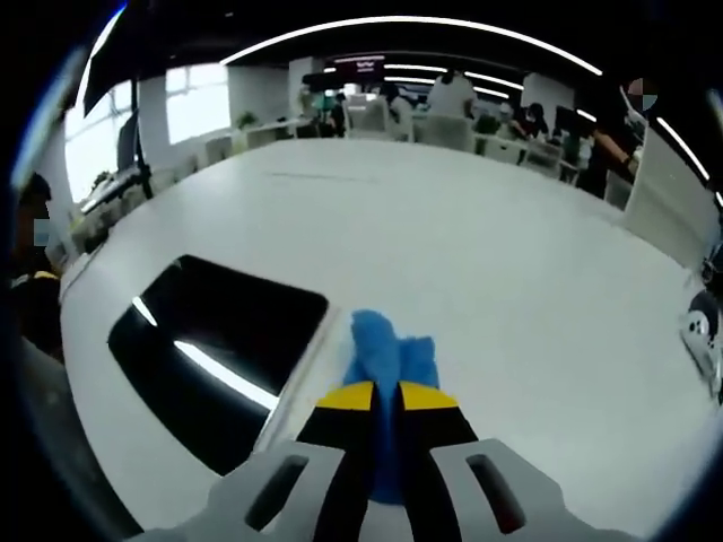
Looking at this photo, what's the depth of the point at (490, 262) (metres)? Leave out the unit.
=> 0.243
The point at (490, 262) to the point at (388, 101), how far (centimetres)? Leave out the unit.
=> 191.0
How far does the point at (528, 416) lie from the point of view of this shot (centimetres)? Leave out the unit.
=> 11.4
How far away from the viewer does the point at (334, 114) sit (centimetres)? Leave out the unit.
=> 326.7
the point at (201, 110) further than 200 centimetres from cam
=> Yes.
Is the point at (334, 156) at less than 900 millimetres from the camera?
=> Yes.
